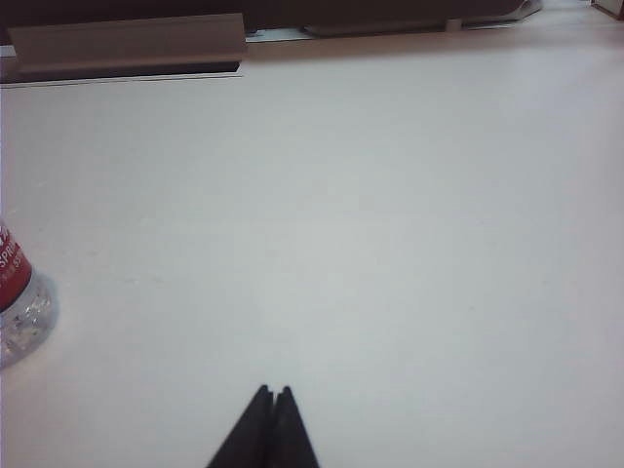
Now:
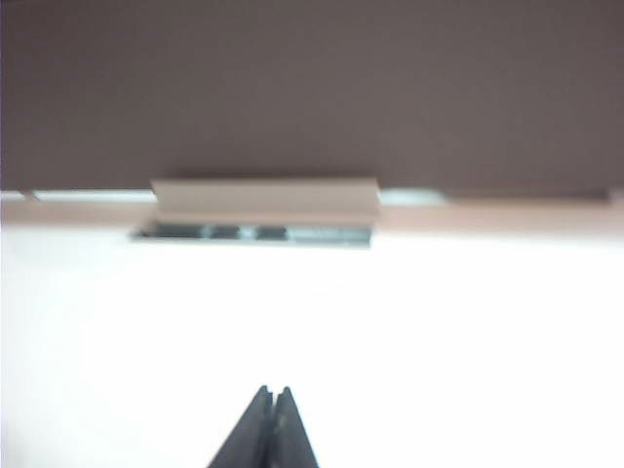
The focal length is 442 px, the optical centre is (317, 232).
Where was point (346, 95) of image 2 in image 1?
out of view
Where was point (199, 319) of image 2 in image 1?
[62, 119]
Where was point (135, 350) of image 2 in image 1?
out of view
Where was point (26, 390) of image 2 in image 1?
out of view
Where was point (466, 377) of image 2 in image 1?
[305, 124]
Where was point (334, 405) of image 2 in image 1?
[191, 150]
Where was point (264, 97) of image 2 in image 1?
out of view
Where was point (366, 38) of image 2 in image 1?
out of view
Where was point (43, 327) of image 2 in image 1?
out of view
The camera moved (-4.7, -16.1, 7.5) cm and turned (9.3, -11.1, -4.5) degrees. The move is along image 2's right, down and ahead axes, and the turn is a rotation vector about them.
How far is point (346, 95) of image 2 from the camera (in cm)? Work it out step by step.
In image 1: out of view, so can't triangulate
Depth ≈ 62.1 cm
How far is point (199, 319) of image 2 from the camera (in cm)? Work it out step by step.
In image 1: (62, 119)
Lens distortion: small
With the camera's turn undone = (62, 119) rotated by (-9.3, 11.1, 4.5) degrees = (177, 185)
Shift in y = 185 - 319 = -134 px
Pixels from centre = 185 - 232 = -47 px
Depth = (focal length · move down - pixels from centre · move ahead) / shift = (442 · (-16.1) - (-47) · 7.5) / (-134) = (-7116.2 - (-352.5)) / (-134) = -6763.7 / (-134) = 50.5 cm
